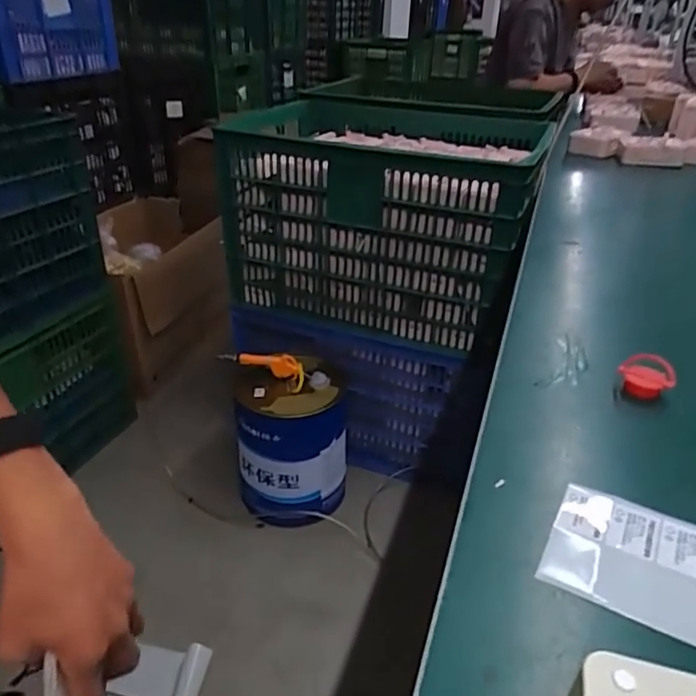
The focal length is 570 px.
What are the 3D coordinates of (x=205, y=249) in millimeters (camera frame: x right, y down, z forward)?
(-371, -257, 1511)

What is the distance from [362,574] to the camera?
1.130 meters

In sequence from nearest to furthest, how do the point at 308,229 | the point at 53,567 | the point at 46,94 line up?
1. the point at 53,567
2. the point at 308,229
3. the point at 46,94

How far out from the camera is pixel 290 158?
3.600 feet

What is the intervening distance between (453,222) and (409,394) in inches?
15.68

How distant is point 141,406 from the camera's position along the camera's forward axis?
149.6cm

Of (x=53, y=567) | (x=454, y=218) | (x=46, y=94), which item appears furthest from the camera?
(x=46, y=94)

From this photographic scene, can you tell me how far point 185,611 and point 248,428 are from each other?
361 millimetres

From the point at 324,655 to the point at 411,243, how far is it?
766 mm

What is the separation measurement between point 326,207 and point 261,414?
0.425 meters

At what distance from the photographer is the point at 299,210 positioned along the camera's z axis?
3.779ft

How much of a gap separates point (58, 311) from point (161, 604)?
0.633 m

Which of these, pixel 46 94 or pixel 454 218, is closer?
pixel 454 218

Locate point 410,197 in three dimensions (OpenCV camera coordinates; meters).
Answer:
(0.116, -0.279, 1.078)

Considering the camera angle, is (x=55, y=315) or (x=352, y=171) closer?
(x=352, y=171)

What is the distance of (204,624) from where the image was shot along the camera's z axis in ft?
3.454

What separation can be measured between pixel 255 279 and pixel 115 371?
1.543 feet

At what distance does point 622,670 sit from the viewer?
9.25 inches

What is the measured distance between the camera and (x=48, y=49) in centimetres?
146.2

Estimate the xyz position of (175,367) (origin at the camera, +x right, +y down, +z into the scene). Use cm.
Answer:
(-46.1, 5.3, 153.9)

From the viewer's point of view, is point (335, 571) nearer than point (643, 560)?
No

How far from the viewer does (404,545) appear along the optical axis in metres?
1.166

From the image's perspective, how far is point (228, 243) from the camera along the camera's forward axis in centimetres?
124.8
